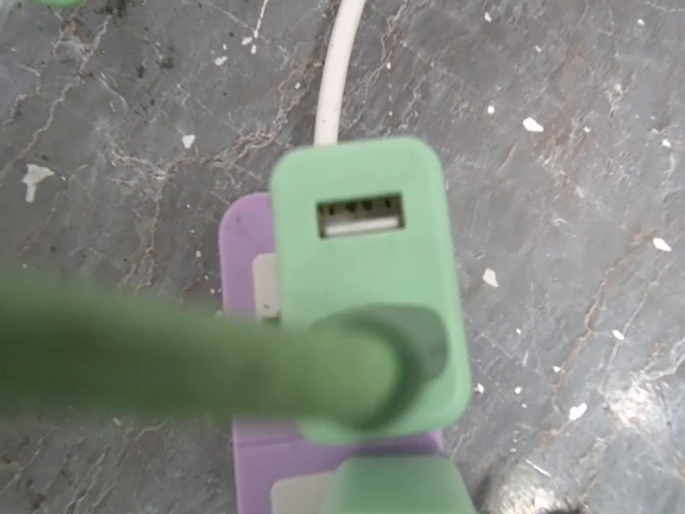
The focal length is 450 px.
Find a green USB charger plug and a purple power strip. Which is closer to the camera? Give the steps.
Green USB charger plug: pixel (360, 197), depth ≈ 6.3 cm
Purple power strip: pixel (276, 455), depth ≈ 10.4 cm
Depths: 6.3 < 10.4
Closer to the camera: green USB charger plug
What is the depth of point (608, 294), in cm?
14.6
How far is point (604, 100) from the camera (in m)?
0.153
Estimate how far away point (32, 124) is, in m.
0.137
